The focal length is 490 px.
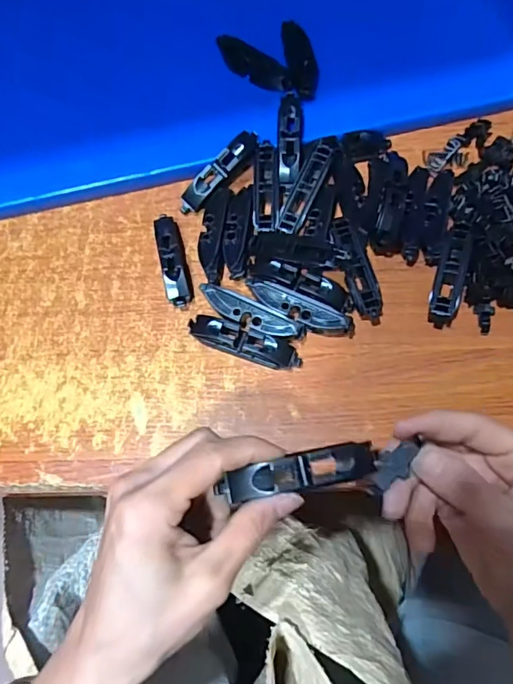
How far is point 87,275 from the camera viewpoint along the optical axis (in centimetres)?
38.1

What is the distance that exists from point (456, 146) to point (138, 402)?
0.31 meters

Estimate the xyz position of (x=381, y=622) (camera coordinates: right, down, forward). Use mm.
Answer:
(85, 192, 336)

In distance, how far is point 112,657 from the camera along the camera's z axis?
0.20 meters

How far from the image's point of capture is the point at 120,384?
348mm

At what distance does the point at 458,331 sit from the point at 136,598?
268 mm

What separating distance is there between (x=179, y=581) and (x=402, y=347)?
0.717ft

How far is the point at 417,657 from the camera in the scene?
419mm

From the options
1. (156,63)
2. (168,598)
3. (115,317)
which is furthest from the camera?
(156,63)

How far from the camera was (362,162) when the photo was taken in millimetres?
395

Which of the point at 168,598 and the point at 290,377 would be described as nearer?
the point at 168,598

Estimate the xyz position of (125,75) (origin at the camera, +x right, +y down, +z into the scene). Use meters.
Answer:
(-0.149, -0.302, 0.558)

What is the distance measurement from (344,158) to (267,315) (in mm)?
150

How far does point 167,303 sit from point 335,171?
0.17m

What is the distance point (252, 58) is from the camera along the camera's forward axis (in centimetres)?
41.1

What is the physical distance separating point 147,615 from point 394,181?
1.033 feet

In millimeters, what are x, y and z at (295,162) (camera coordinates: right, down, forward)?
(30, -138, 379)

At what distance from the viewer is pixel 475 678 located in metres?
0.37

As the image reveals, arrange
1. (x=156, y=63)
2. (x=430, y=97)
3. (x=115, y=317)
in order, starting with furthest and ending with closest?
(x=156, y=63)
(x=430, y=97)
(x=115, y=317)

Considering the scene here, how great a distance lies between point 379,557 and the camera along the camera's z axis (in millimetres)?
603

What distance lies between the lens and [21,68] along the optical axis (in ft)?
1.63

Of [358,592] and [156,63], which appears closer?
[358,592]

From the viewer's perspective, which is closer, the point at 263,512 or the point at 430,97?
the point at 263,512
